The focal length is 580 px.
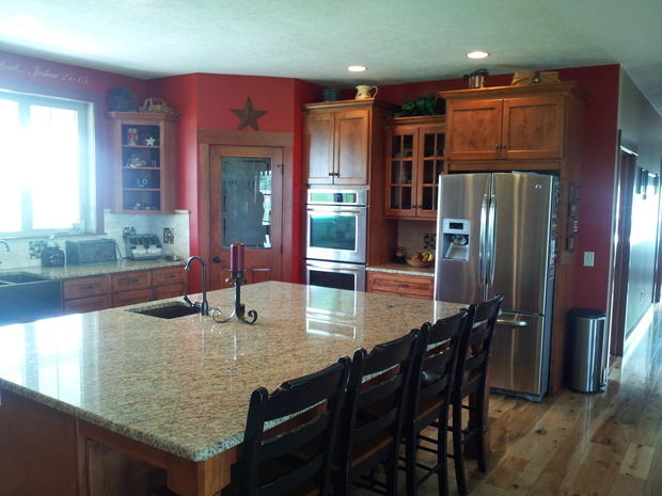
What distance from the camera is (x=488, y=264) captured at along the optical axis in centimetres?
433

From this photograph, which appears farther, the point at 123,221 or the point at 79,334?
the point at 123,221

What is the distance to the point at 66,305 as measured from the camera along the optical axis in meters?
4.50

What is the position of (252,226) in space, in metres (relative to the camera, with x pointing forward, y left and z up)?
(5.50, 0.74, 0.20)

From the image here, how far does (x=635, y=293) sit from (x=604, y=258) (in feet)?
7.00

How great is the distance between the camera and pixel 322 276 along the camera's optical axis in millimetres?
5551

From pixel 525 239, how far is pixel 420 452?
1.74m

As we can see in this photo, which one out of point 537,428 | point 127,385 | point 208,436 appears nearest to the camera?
point 208,436

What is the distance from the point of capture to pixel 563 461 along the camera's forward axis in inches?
130

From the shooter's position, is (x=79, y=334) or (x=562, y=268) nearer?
(x=79, y=334)

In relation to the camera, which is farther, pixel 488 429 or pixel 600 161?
pixel 600 161

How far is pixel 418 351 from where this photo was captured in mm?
2275

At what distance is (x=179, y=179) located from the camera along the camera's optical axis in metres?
5.55

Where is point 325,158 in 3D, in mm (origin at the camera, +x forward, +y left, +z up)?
(5457, 55, 837)

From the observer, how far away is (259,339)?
2492 mm

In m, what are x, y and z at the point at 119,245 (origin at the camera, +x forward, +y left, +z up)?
(5.59, 2.02, 0.02)

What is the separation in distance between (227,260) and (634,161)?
393cm

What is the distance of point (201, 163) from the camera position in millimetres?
5344

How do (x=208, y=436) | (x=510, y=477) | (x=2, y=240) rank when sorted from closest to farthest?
(x=208, y=436)
(x=510, y=477)
(x=2, y=240)

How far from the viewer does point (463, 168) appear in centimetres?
468

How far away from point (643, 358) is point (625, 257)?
97 centimetres

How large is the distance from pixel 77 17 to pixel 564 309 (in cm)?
404

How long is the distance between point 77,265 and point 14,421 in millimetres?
3142
